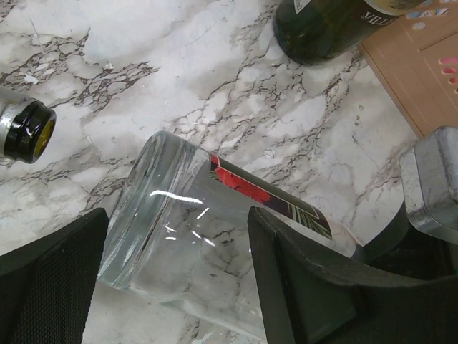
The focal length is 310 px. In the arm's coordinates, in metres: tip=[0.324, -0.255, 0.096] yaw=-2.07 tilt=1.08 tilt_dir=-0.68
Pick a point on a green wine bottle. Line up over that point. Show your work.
Green wine bottle: at (321, 26)
Where the gripper would land: (144, 221)
Error right in the image ~ 0.126 m
Error up in the image ~ 0.152 m
Image right, in the arm's axes = (cos(yaw), sin(yaw)) = (cos(-2.07), sin(-2.07)) = (-0.479, -0.878)
Image up, in the arm's axes = (-sin(yaw), cos(yaw)) = (0.878, -0.479)
Move = error right * image right + error up * image up = 0.126 * (-0.479, -0.878) + 0.152 * (0.878, -0.479) = (0.073, -0.183) m
Target = tip + move = (0.324, -0.255) + (0.073, -0.183) = (0.397, -0.438) m
Length of the move = sqrt(0.073**2 + (-0.183)**2) = 0.197 m
Already lined up (within 0.02 m)? 0.197 >= 0.02, so no
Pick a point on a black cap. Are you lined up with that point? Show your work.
Black cap: at (30, 132)
Where the gripper would land: (144, 221)
Error right in the image ~ -0.066 m
Error up in the image ~ 0.033 m
Image right, in the arm's axes = (cos(yaw), sin(yaw)) = (cos(-2.07), sin(-2.07)) = (-0.479, -0.878)
Image up, in the arm's axes = (-sin(yaw), cos(yaw)) = (0.878, -0.479)
Move = error right * image right + error up * image up = -0.066 * (-0.479, -0.878) + 0.033 * (0.878, -0.479) = (0.061, 0.042) m
Target = tip + move = (0.324, -0.255) + (0.061, 0.042) = (0.385, -0.213) m
Length of the move = sqrt(0.061**2 + 0.042**2) = 0.074 m
Lined up (within 0.02 m)? 0.074 >= 0.02, so no
